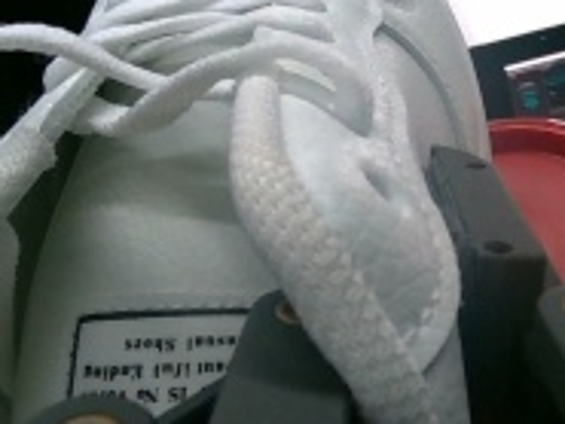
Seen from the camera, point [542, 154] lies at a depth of 25.0 cm.
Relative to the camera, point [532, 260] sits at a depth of 7.5 cm.
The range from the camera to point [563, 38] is 144.8 cm.
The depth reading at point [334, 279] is 6.7 cm.
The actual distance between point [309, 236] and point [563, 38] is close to 157.5 cm.
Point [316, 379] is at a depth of 6.4 cm.
